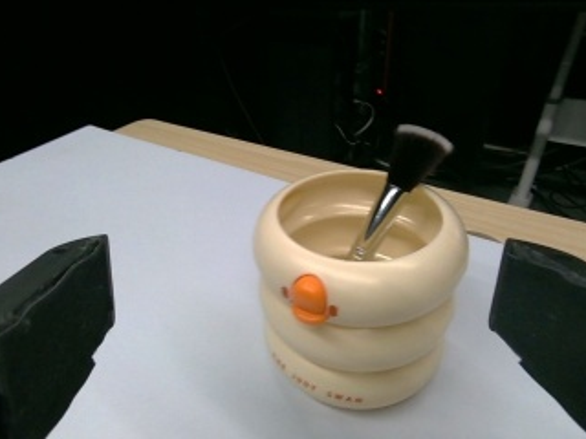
1. How far away from the viewer does the makeup brush located at (403, 187) sit? I need it in centimeters. A rough figure will do.
Close to 20 cm.
2. Measure how far the makeup brush located at (403, 187) and the cream ringed holder located at (359, 282) are from each other. I need it in centimeters. A rough figure will do.
Roughly 7 cm.
3. Which is nearer in depth, the cream ringed holder located at (359, 282) or the spot at (32, 392)?
It looks like the spot at (32, 392) is nearer.
4. please estimate depth for the spot at (202, 125)
I need it in centimeters. A rough figure will do.
I'd estimate 138 cm.
